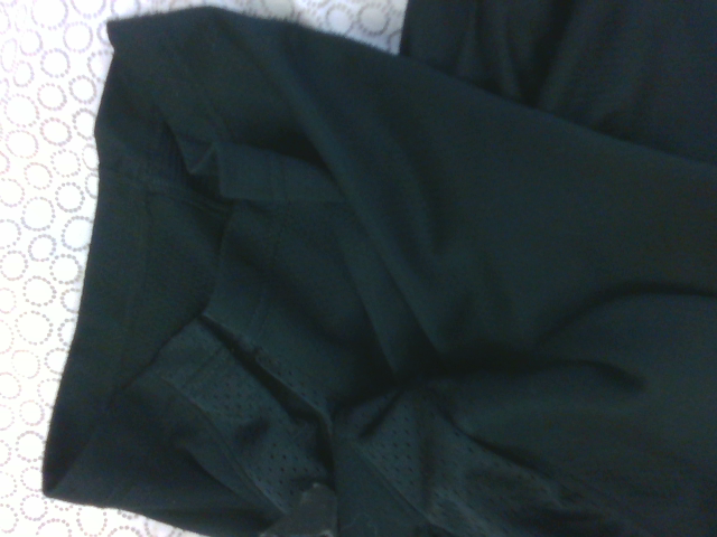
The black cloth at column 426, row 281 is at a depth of 28.5 centimetres.
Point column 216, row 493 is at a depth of 29.4 centimetres.
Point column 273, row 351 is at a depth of 29.0 centimetres.
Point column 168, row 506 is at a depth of 29.2 centimetres.
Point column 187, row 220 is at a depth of 29.9 centimetres.
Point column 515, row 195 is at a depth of 27.9 centimetres.
